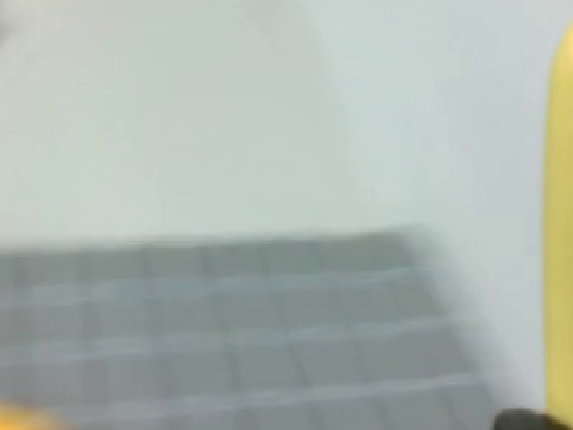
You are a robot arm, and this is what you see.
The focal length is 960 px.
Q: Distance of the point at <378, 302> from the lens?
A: It's 580 millimetres away.
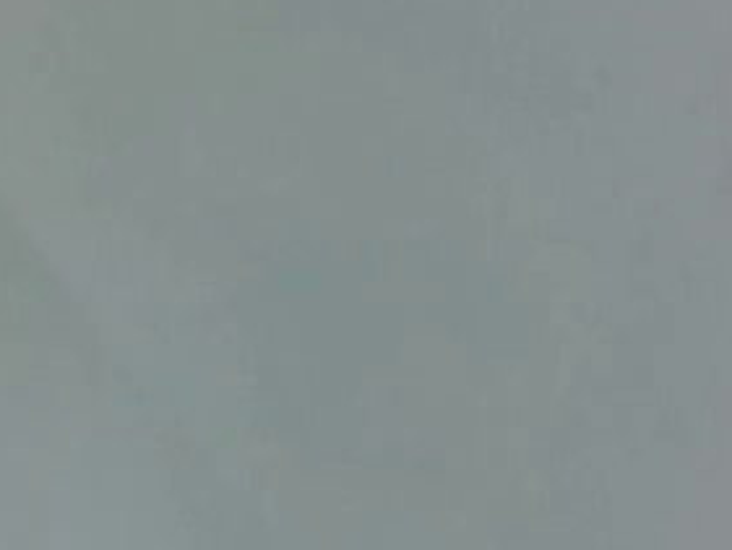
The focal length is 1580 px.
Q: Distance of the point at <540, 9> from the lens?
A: It's 520 millimetres away.
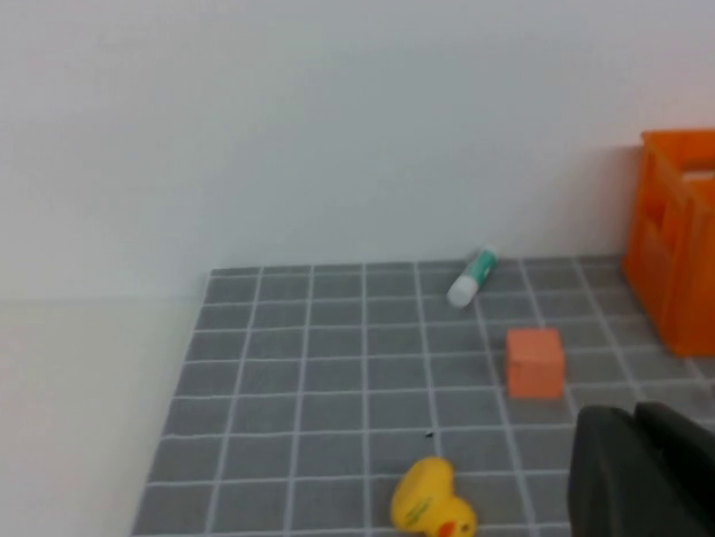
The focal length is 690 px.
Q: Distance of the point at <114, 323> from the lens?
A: It's 661 millimetres away.
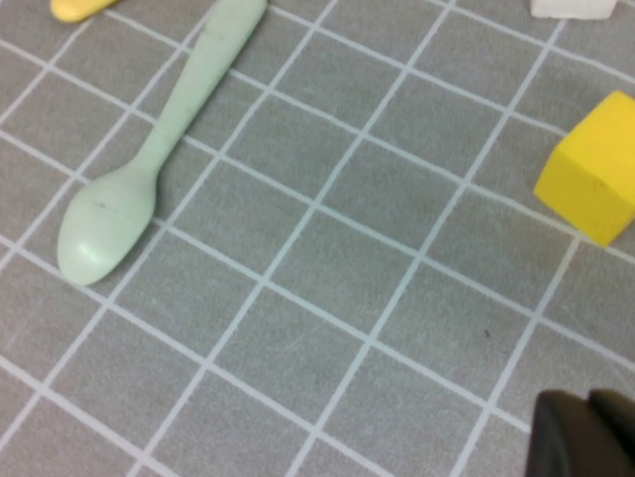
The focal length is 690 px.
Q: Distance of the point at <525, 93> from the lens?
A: It's 303 millimetres away.
